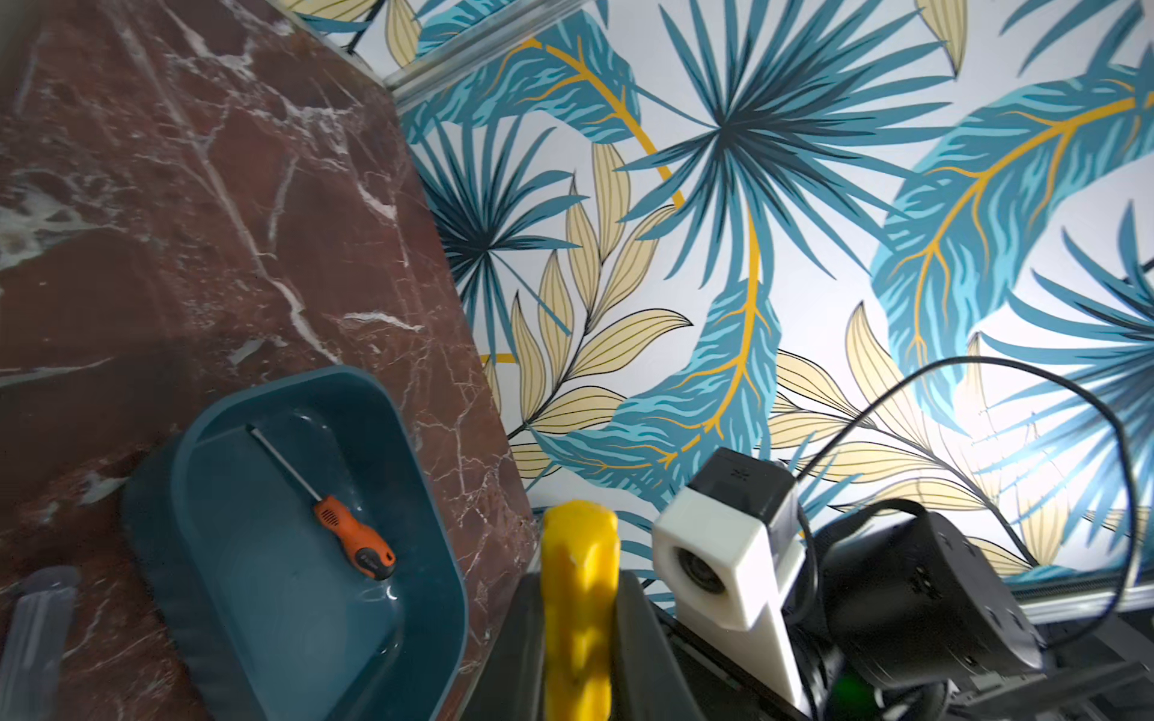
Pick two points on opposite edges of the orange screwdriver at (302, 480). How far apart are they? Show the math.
True size ≈ 15.3 cm
Endpoints: (251, 425), (390, 576)
Size in the image = √((390 − 251)² + (576 − 425)²) = 205 px
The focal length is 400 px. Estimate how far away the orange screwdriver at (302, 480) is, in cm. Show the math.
Distance from the camera = focal length × true size / size in the image = 400 × 15.3 / 205 = 29.9 cm
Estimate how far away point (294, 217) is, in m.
0.380
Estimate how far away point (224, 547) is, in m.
0.248
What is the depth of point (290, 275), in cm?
35.8
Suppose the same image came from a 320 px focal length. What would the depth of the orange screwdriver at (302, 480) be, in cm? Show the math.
Distance from the camera = focal length × true size / size in the image = 320 × 15.3 / 205 = 23.9 cm
